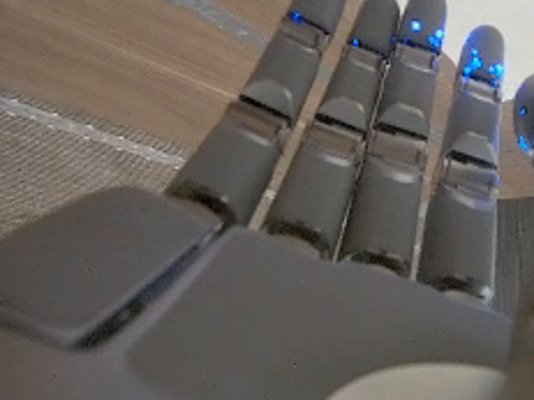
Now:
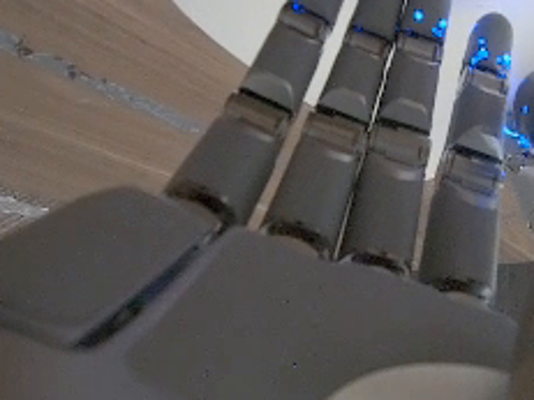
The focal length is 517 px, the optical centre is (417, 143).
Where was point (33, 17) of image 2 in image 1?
out of view
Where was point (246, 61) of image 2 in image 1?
out of view
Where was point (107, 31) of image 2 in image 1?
out of view
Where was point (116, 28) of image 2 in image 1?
out of view
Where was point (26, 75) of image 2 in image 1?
out of view
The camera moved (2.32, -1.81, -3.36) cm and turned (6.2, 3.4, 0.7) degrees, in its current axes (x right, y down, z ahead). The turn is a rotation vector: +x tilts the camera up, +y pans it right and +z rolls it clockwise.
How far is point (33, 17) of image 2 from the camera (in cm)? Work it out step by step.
In image 1: out of view, so can't triangulate
Estimated depth ≈ 23.3 cm
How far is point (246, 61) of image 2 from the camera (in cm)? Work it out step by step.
In image 1: out of view, so can't triangulate
Estimated depth ≈ 25.6 cm
